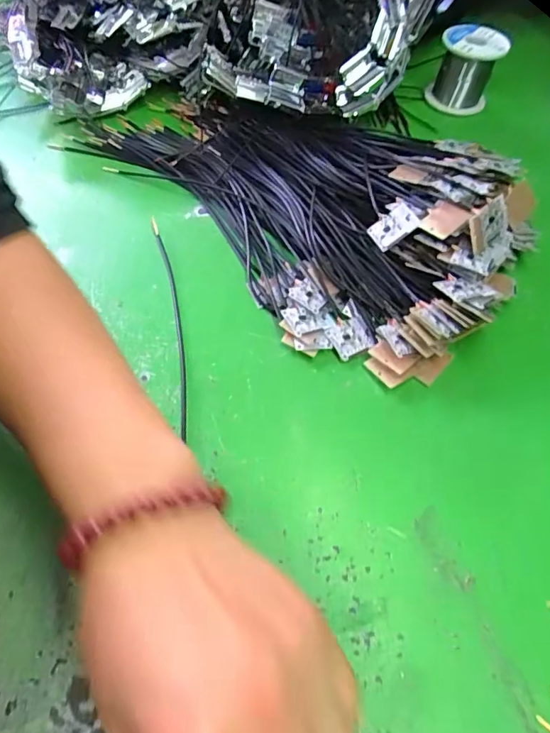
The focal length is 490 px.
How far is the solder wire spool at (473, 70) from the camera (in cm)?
48.8
